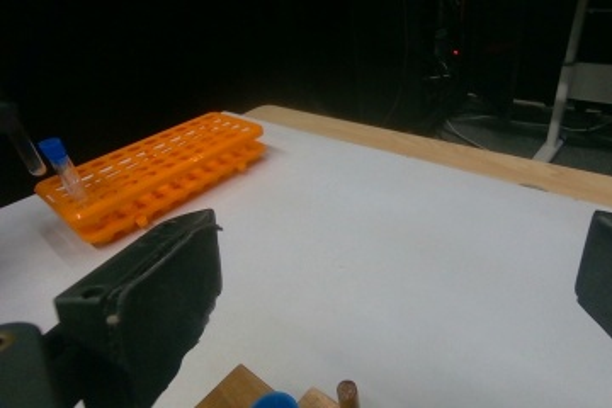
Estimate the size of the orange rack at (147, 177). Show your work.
Real size: about 23.1 cm
Opposite edges: (61, 217), (260, 134)
Size in pixels = sqrt((260 - 61)^2 + (217 - 134)^2) = 216 px
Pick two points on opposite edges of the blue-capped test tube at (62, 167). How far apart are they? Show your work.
Real size: about 6.7 cm
Opposite edges: (48, 140), (80, 201)
Size in pixels = sqrt((80 - 48)^2 + (201 - 140)^2) = 69 px
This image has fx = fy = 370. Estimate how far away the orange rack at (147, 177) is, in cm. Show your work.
Distance = focal length * real size / size in pixels = 370 * 23.1 / 216 = 39.6 cm
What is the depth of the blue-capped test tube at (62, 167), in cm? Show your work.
Distance = focal length * real size / size in pixels = 370 * 6.7 / 69 = 35.9 cm
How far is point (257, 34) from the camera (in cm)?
136.8
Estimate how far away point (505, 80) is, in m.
1.66
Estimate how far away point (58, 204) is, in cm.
37.3
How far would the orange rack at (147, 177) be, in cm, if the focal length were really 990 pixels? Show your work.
Distance = focal length * real size / size in pixels = 990 * 23.1 / 216 = 105.9 cm
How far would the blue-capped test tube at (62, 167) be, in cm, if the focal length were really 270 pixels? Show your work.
Distance = focal length * real size / size in pixels = 270 * 6.7 / 69 = 26.2 cm
